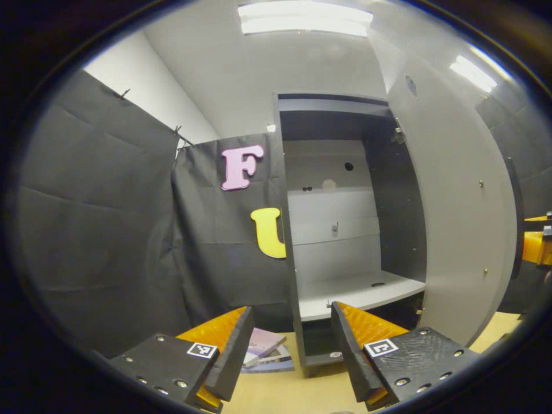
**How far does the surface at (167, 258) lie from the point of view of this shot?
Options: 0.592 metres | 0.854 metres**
0.854 metres

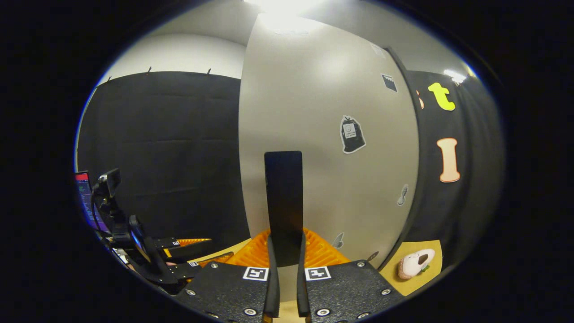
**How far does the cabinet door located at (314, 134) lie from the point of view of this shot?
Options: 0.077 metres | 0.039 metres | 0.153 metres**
0.153 metres

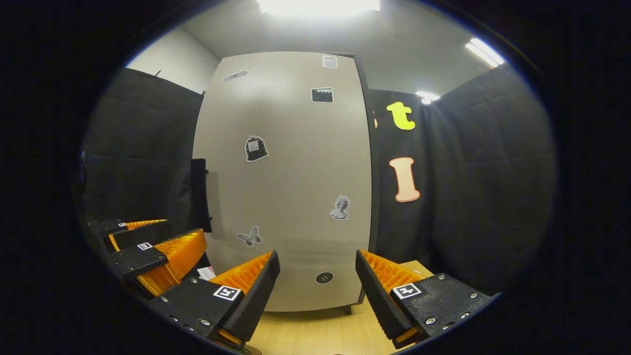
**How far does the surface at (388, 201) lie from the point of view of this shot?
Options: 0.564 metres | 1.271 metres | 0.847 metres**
0.847 metres

